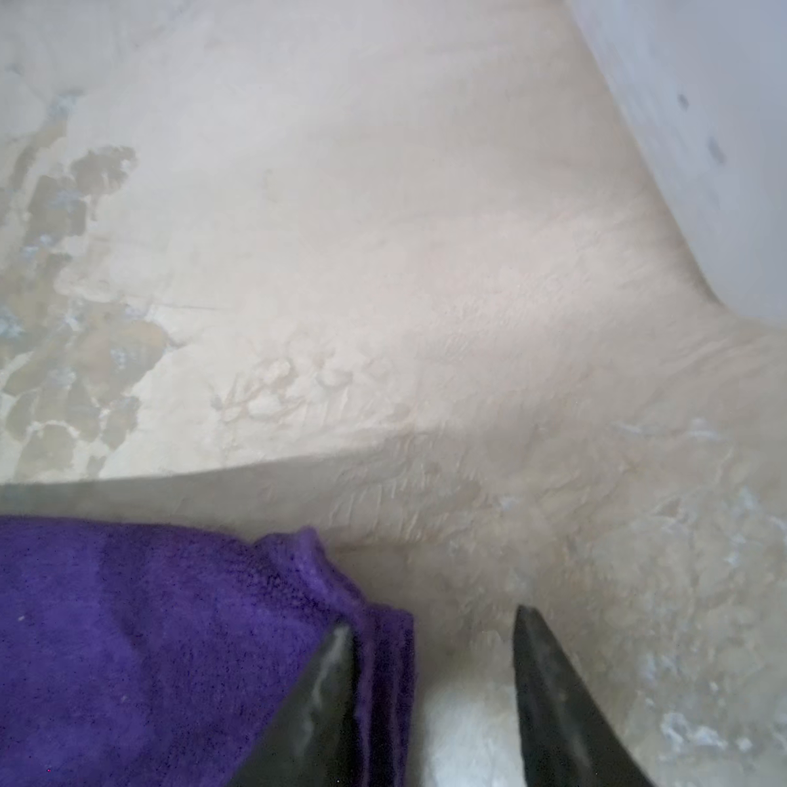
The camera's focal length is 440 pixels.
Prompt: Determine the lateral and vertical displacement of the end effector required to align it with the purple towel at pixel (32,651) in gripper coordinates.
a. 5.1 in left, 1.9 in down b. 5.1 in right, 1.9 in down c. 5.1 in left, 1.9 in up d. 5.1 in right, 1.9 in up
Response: a

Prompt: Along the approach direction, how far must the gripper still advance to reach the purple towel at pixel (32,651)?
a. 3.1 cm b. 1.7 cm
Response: a

